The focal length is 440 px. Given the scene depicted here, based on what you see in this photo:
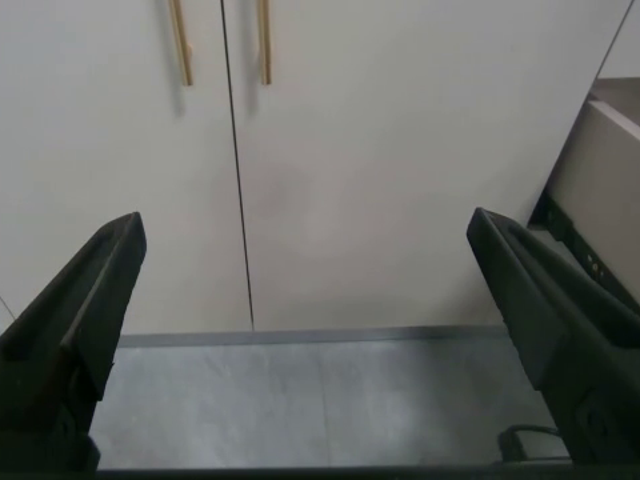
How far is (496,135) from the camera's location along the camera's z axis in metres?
0.539

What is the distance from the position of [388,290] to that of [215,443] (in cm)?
38.7

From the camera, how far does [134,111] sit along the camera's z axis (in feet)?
1.530

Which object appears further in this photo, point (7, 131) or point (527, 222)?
point (527, 222)

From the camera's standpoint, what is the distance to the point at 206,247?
2.008ft

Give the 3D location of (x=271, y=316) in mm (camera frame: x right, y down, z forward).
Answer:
(-87, 130, 731)

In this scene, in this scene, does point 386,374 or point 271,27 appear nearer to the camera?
point 271,27

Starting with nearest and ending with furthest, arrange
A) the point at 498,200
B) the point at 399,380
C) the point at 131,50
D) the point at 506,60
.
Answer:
the point at 131,50 → the point at 506,60 → the point at 498,200 → the point at 399,380

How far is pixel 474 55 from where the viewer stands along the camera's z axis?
1.546ft

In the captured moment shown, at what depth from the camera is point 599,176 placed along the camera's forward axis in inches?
21.22

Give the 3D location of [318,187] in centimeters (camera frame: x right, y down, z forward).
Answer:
(-0.6, -6.7, 56.2)

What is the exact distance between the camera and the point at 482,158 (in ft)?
1.832

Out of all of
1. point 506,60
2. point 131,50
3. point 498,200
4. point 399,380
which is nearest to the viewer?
point 131,50

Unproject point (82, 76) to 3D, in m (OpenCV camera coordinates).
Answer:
(-0.253, -0.173, 0.435)

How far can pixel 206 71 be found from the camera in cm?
44.8

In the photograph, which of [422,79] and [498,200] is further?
[498,200]

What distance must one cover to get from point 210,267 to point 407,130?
338mm

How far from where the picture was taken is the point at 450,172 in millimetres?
568

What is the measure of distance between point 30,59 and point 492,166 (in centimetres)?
54.2

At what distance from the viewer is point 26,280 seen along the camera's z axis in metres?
0.622

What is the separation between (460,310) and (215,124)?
0.512m

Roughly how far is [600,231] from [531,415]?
0.405m

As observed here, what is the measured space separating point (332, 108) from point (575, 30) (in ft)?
0.835
